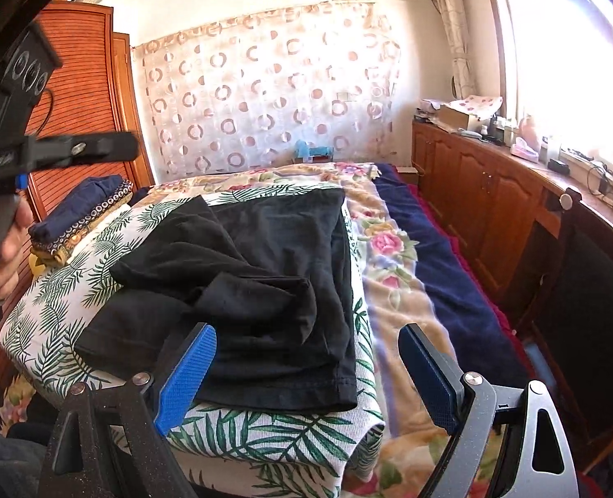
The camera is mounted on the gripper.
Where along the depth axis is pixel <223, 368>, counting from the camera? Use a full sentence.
Pixel <223, 368> appears at a camera distance of 15.7 centimeters.
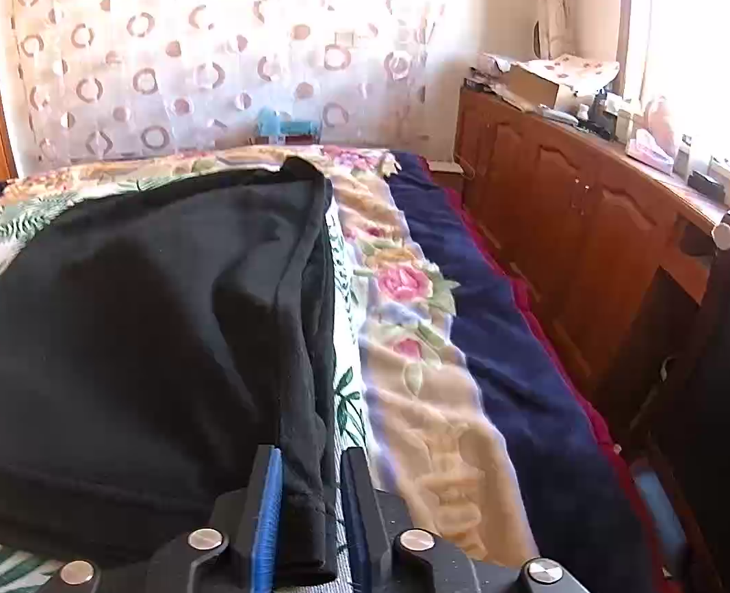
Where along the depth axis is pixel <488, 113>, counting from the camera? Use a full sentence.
Pixel <488, 113> appears at a camera distance of 172.7 centimeters.
